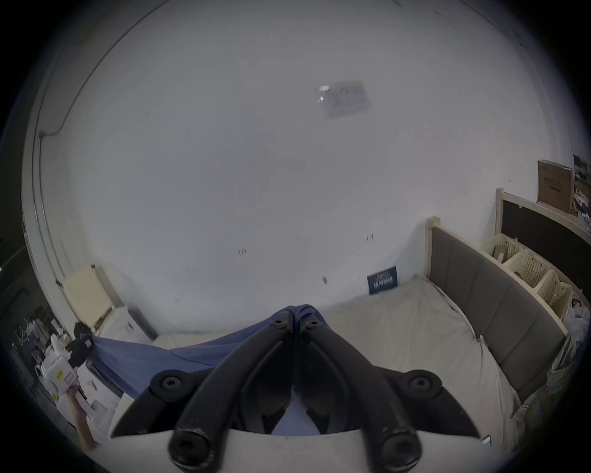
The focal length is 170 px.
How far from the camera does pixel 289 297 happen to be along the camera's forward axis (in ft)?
3.001

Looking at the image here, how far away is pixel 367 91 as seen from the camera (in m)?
0.556

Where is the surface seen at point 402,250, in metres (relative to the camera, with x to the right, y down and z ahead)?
(0.563, 0.071, 0.813)

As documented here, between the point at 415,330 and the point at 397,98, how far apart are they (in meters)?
1.036

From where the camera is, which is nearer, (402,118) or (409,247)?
(402,118)

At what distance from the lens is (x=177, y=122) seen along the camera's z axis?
0.602 meters

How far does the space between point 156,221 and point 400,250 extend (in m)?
1.341

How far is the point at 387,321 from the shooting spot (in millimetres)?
668

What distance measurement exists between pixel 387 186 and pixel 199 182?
2.852 feet

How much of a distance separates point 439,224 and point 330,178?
1.917 ft

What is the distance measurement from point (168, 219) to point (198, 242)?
0.219 metres

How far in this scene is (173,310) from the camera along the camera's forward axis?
1.011m

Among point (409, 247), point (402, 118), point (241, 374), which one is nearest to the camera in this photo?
point (241, 374)

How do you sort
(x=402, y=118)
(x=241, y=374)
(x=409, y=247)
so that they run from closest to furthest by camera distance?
1. (x=241, y=374)
2. (x=402, y=118)
3. (x=409, y=247)

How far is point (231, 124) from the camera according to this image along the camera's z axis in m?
0.624

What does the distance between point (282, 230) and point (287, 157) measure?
0.322 m

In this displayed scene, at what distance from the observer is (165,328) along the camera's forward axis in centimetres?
110.6

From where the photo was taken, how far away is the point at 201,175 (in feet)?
2.307

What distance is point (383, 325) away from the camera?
0.662 m

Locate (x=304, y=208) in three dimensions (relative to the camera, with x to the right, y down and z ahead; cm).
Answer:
(3.8, -12.2, 75.4)

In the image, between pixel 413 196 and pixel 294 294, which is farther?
pixel 294 294

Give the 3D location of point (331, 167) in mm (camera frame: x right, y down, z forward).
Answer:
(152, -292, 690)

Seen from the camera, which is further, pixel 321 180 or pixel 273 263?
pixel 273 263
